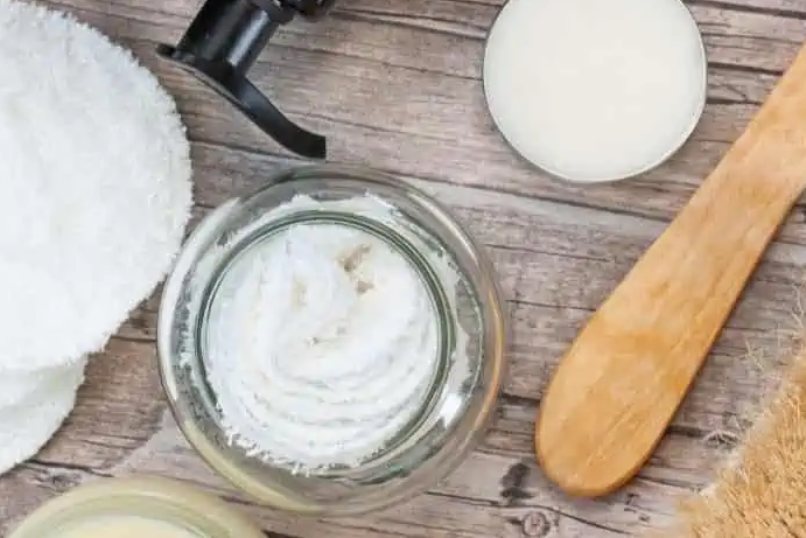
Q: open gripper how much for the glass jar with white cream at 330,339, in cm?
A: 7.1 centimeters
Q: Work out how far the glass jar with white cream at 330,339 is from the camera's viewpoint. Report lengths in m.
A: 0.396 meters
